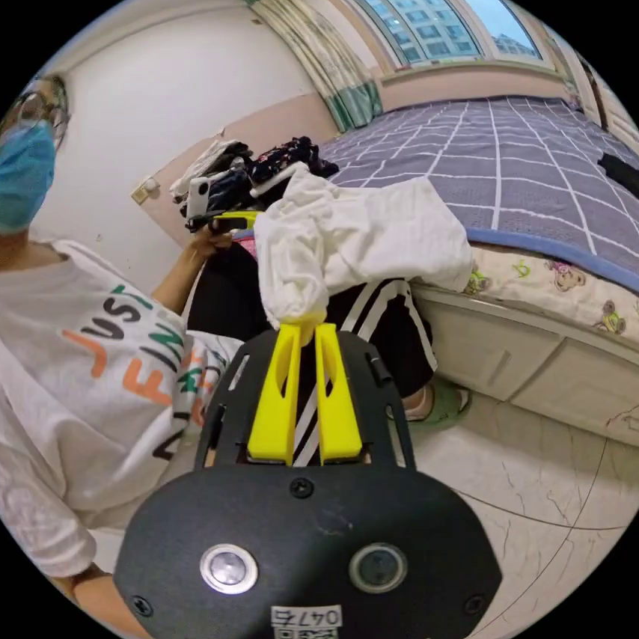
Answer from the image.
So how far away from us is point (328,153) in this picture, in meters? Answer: Looks like 1.727 meters.
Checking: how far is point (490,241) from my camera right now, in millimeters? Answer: It's roughly 373 millimeters from the lens.
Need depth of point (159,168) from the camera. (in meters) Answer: Its depth is about 1.341 meters.
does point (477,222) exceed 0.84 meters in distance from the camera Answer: no
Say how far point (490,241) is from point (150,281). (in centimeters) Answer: Roughly 224.3 centimeters.
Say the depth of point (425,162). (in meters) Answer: The camera is 0.733 meters from point (425,162).
